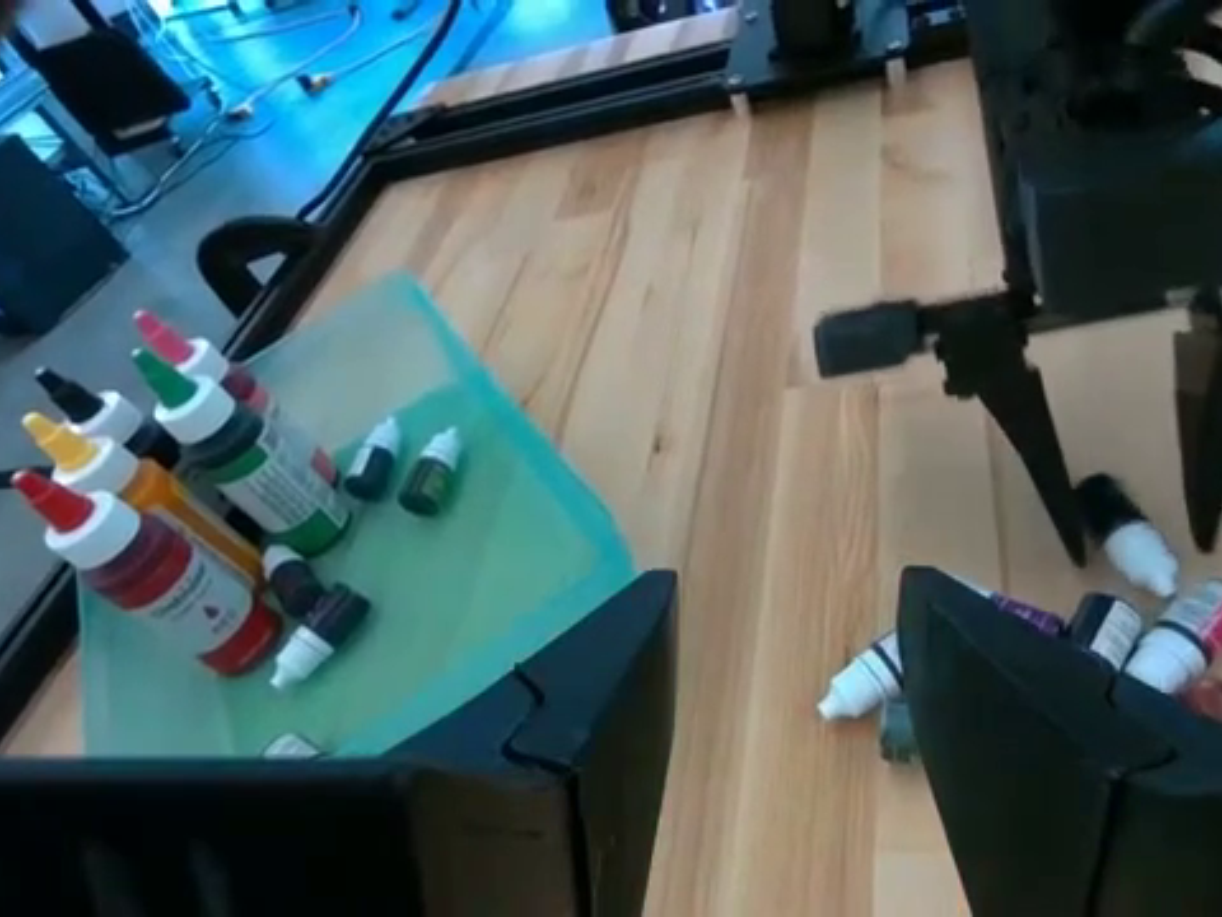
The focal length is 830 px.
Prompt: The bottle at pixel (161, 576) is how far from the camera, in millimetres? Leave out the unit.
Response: 319

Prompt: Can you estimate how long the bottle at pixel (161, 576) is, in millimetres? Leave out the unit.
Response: 116

